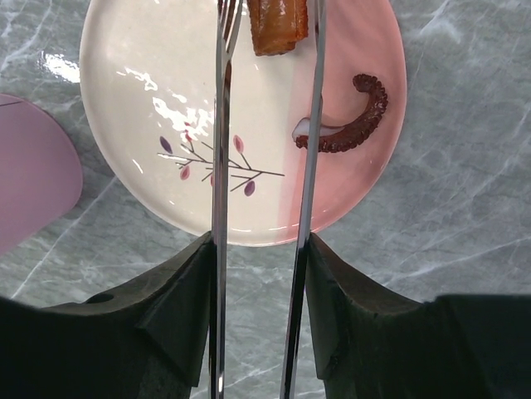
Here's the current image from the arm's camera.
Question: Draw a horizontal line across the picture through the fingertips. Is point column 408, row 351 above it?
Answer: No.

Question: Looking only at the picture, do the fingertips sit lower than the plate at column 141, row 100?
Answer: Yes.

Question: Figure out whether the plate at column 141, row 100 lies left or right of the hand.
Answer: Left, as far as I can tell.

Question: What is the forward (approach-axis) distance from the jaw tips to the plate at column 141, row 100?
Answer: It's 11.1 cm.

